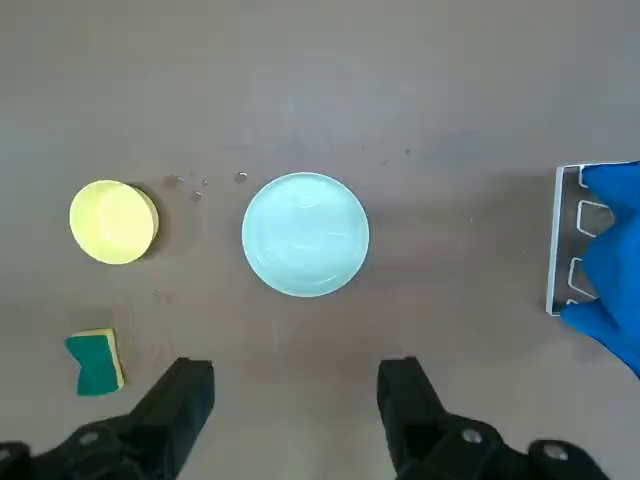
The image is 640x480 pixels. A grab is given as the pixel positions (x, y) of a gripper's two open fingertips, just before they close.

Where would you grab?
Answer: [[130, 241], [143, 262]]

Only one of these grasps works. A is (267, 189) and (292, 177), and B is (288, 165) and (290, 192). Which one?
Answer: B

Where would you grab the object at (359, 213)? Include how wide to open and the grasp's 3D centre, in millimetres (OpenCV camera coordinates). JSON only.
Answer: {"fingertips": [[278, 167], [289, 196]], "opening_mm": 44, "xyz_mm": [-56, -90, 556]}

